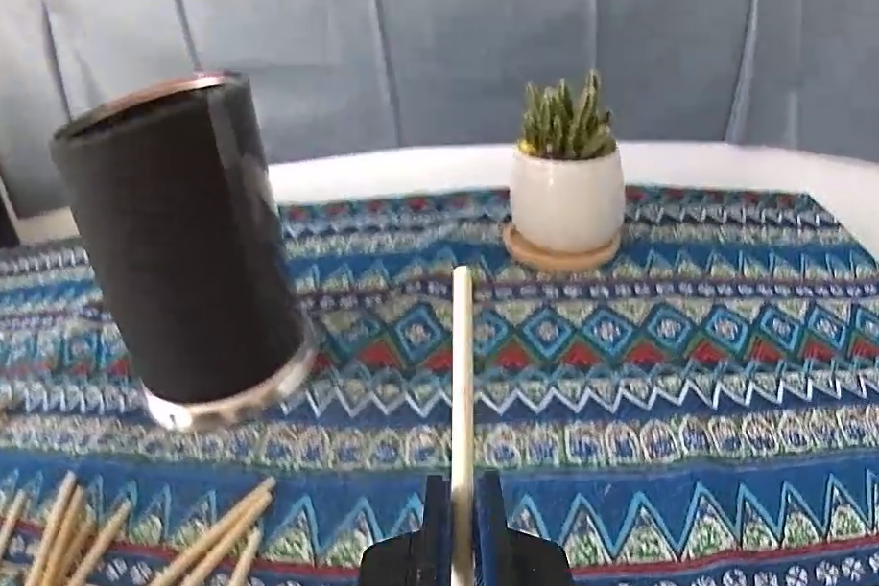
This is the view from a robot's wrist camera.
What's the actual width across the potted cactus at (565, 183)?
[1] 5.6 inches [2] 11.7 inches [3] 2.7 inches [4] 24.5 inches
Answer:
[3] 2.7 inches
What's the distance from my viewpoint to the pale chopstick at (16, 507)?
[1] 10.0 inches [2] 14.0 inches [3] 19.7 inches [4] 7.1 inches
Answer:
[1] 10.0 inches
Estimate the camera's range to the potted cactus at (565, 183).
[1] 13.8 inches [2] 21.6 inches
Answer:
[1] 13.8 inches
